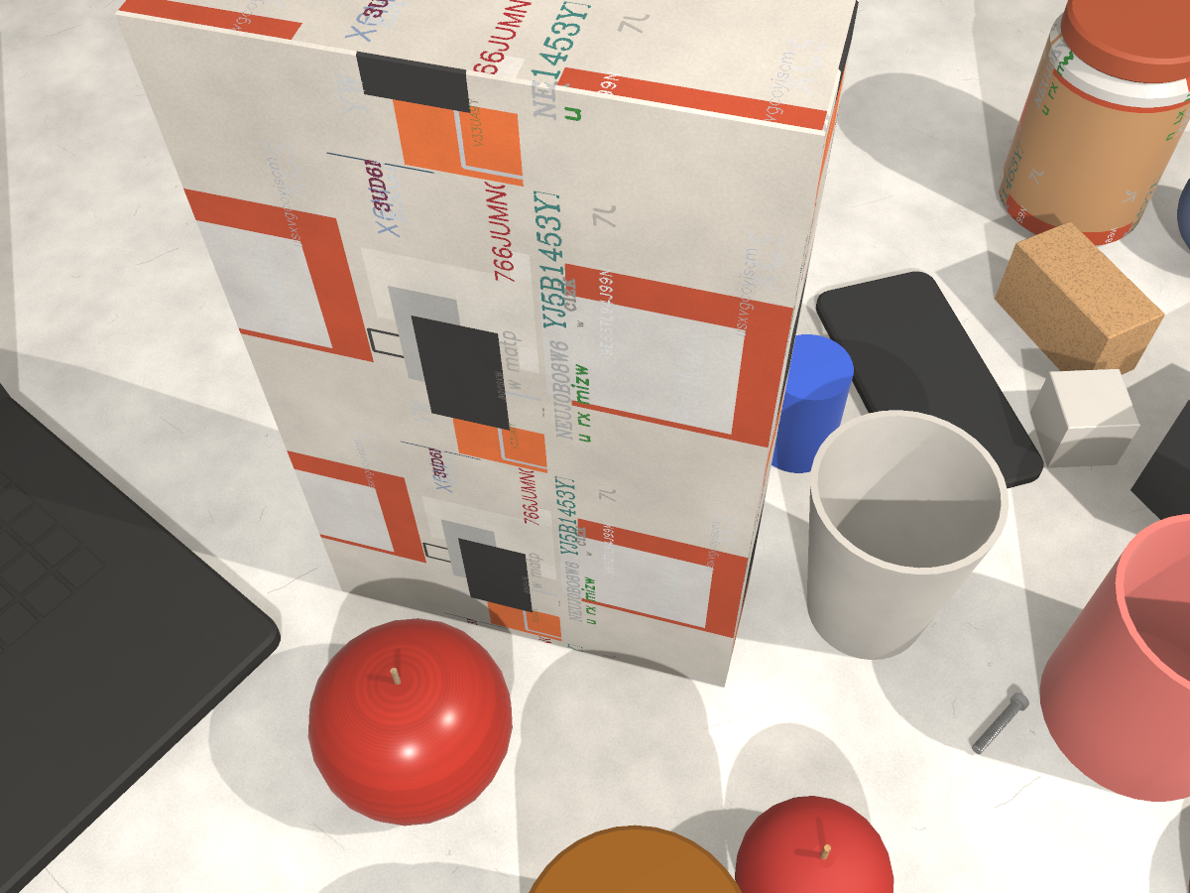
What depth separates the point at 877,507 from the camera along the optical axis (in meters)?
0.549

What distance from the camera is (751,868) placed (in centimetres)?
45.5

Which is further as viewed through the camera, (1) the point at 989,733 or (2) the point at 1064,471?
(2) the point at 1064,471

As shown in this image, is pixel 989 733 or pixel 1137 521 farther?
pixel 1137 521

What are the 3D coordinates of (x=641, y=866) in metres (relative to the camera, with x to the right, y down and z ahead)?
(0.015, 0.138, 0.392)

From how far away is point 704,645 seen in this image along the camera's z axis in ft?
1.688

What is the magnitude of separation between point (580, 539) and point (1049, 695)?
8.87 inches

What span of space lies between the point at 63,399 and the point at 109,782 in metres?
0.230

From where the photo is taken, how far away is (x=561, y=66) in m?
0.297

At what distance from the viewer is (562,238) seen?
335mm

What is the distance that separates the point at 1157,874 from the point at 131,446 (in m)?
0.524

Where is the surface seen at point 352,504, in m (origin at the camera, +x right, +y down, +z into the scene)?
(-0.101, 0.024, 0.499)

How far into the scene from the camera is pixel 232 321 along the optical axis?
0.675m

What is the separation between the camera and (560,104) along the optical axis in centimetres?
29.7

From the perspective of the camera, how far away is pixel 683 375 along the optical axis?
370mm

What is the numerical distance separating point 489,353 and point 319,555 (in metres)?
0.238

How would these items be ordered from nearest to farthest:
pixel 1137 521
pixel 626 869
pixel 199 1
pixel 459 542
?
pixel 199 1, pixel 626 869, pixel 459 542, pixel 1137 521
